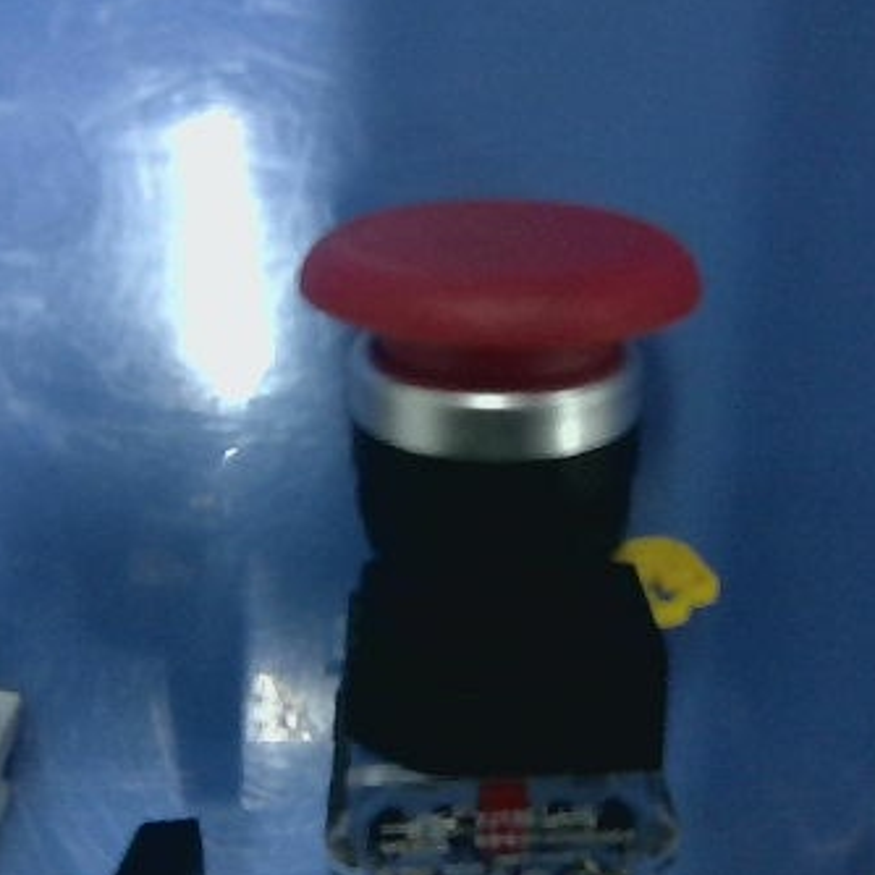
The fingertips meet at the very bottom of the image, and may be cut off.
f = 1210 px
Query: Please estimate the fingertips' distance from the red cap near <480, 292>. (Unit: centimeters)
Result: approximately 8.6cm
